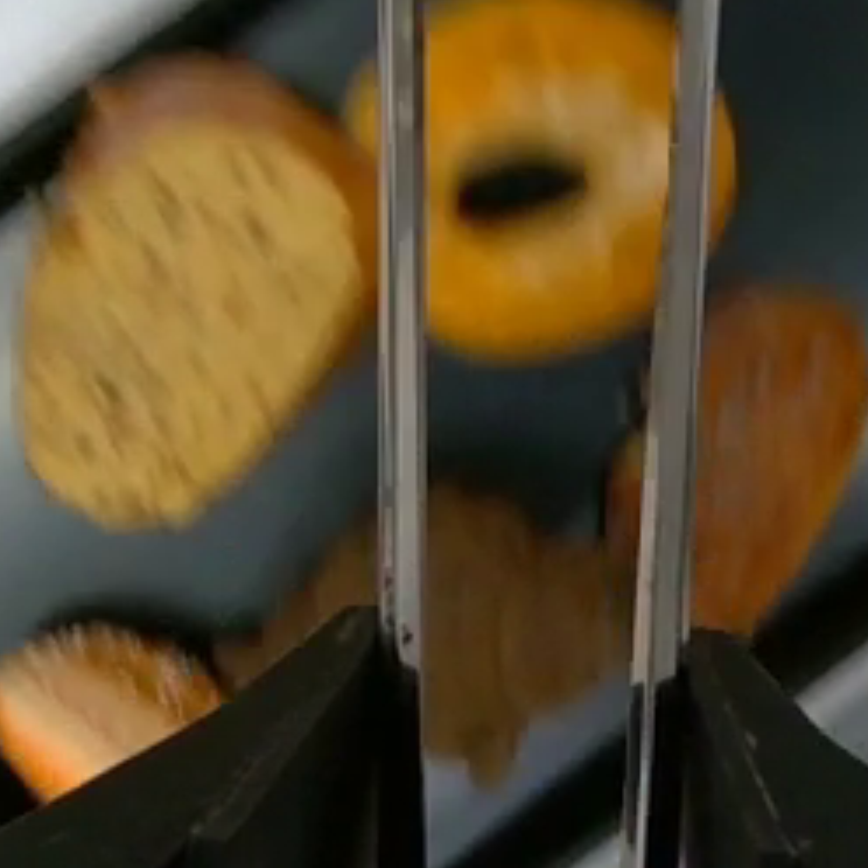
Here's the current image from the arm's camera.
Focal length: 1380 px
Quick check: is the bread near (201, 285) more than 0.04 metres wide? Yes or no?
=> Yes
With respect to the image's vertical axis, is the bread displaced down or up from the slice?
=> Up
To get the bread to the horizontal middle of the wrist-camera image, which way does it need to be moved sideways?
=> Right
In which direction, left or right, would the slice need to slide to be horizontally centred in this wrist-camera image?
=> Right
